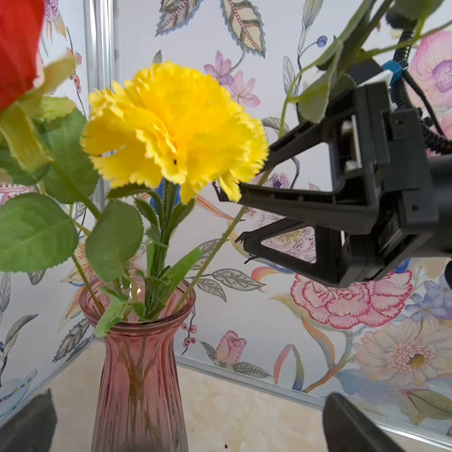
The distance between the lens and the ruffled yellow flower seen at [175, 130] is 0.106 metres.
